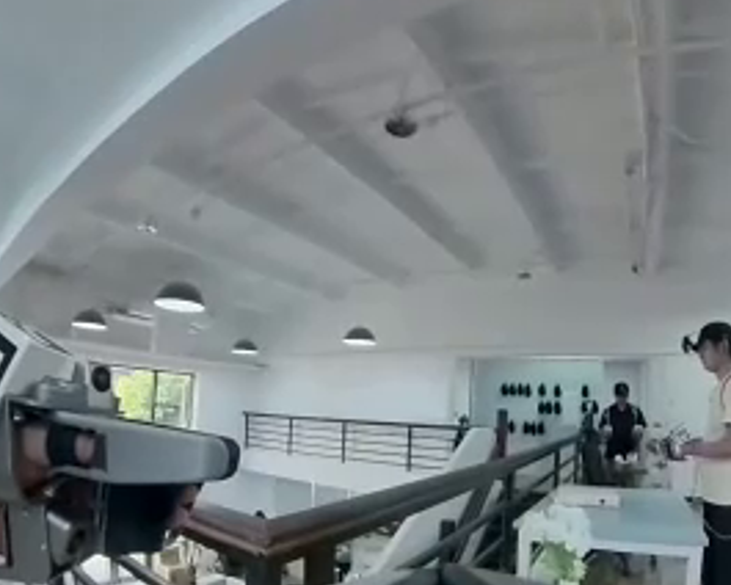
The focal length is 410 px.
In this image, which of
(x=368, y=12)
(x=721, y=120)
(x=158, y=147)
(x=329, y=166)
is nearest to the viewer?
(x=368, y=12)

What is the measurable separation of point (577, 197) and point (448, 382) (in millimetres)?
3264

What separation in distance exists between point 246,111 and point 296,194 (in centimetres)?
168.7

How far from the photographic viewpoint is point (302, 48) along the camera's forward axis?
1134mm

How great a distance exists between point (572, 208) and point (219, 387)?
643.4 cm

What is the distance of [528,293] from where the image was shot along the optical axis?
6.130 meters

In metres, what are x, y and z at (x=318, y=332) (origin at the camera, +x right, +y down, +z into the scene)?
(-0.839, 0.696, 7.462)

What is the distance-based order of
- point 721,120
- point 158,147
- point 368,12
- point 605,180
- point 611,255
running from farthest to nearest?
point 611,255 → point 605,180 → point 721,120 → point 158,147 → point 368,12

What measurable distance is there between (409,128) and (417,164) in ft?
6.760

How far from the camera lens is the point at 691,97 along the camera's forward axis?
2.424 m

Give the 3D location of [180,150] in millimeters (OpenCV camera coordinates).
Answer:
(-1949, -1516, 4361)

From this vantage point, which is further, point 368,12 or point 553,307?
point 553,307

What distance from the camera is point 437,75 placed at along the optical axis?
2.999 metres

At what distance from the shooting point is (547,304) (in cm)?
595.4

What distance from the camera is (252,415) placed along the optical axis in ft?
23.311

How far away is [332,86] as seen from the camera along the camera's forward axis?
3.423m

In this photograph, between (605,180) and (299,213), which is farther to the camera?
(299,213)

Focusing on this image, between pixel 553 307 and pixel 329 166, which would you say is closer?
pixel 329 166

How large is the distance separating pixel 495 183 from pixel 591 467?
3.213 meters

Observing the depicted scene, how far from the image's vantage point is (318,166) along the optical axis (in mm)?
4663

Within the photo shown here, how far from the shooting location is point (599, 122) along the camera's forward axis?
3.154 metres

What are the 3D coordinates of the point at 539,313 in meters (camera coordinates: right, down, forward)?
(2.616, 0.262, 5.971)

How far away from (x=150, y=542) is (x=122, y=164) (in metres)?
1.911
